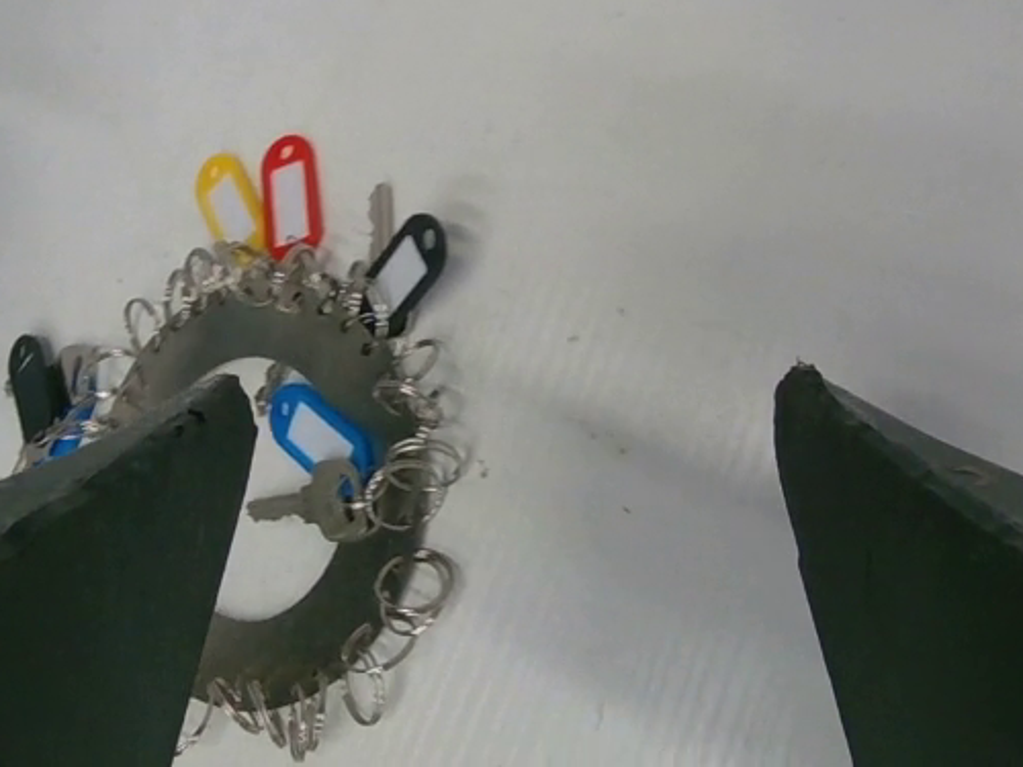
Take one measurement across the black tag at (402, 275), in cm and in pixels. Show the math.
True span ≈ 3.5 cm
Opposite edges: (380, 309), (439, 221)
Span in pixels = √((439 − 380)² + (309 − 221)²) = 106 px
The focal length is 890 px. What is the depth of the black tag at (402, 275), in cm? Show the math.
Distance from the camera = focal length × true span / span in pixels = 890 × 3.5 / 106 = 29.4 cm
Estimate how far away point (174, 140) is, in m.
0.34
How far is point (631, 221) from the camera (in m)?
0.25
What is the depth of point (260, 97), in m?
0.33
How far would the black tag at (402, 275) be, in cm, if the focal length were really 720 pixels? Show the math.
Distance from the camera = focal length × true span / span in pixels = 720 × 3.5 / 106 = 23.8 cm
